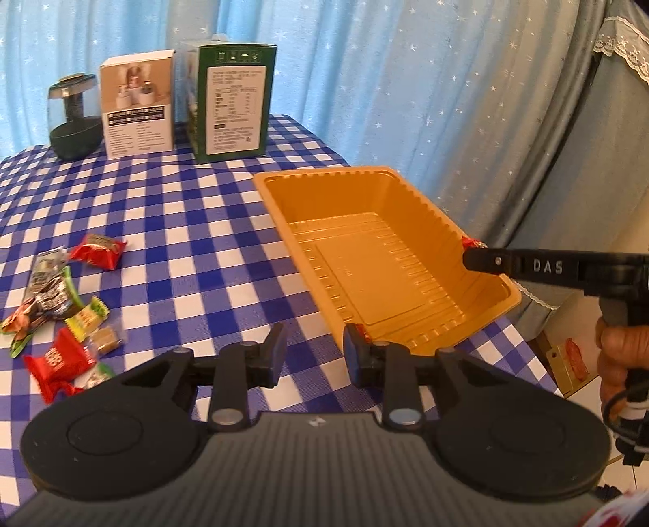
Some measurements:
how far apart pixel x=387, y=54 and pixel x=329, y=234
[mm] That's roughly 625 mm.
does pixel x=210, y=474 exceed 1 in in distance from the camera Yes
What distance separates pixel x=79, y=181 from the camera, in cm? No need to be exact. About 38 cm from the camera.
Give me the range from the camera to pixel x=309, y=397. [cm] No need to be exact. Looks like 23 cm.
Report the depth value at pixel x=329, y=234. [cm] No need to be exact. Roughly 39 cm.
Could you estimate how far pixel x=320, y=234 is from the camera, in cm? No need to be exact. That's 39 cm.
